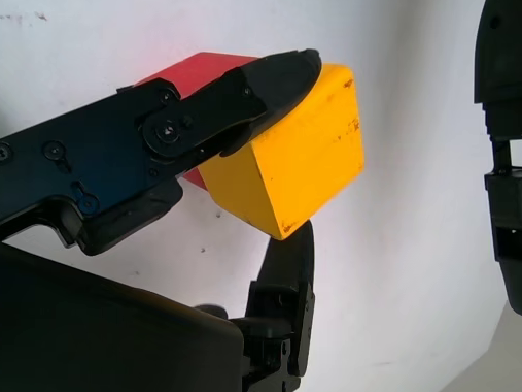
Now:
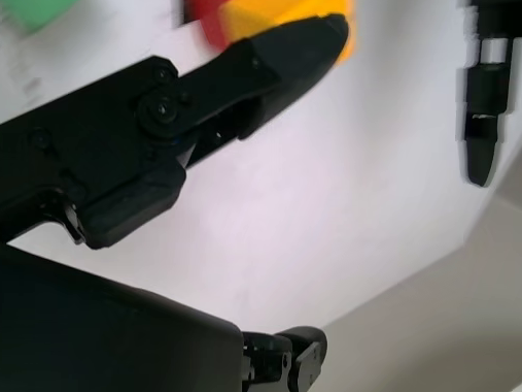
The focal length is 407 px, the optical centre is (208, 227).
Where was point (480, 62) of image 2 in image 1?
[509, 165]
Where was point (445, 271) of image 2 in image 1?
[471, 380]
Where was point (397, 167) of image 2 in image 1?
[406, 278]
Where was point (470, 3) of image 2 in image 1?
[478, 100]
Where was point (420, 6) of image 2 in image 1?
[408, 108]
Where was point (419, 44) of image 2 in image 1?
[412, 147]
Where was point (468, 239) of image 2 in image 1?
[488, 340]
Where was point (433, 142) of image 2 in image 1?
[440, 246]
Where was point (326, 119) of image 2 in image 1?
[322, 237]
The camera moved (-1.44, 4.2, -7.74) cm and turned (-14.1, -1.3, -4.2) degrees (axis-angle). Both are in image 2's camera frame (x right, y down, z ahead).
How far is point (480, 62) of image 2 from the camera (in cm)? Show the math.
Same point in image 1: (509, 165)
Lens distortion: small
Without the rotation = (509, 165) rotated by (14.1, 1.3, 4.2) degrees = (552, 80)
Disparity in x = 552 − 480 = 72 px
Pixels from centre = 552 − 208 = 344 px
Depth = (focal length × move right − pixels from centre × move ahead) ÷ disparity = (407 × (-1.44) − 344 × (-7.74)) ÷ 72 = (-586.08 − (-2662.56)) ÷ 72 = 2076.48 ÷ 72 = 28.8 cm
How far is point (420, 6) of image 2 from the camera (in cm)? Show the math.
Same point in image 1: (408, 108)
Lens distortion: small
Without the rotation = (408, 108) rotated by (14.1, 1.3, 4.2) degrees = (455, 4)
Disparity in x = 455 − 420 = 35 px
Pixels from centre = 455 − 208 = 247 px
Depth = (focal length × move right − pixels from centre × move ahead) ÷ disparity = (407 × (-1.44) − 247 × (-7.74)) ÷ 35 = (-586.08 − (-1911.78)) ÷ 35 = 1325.7 ÷ 35 = 37.9 cm
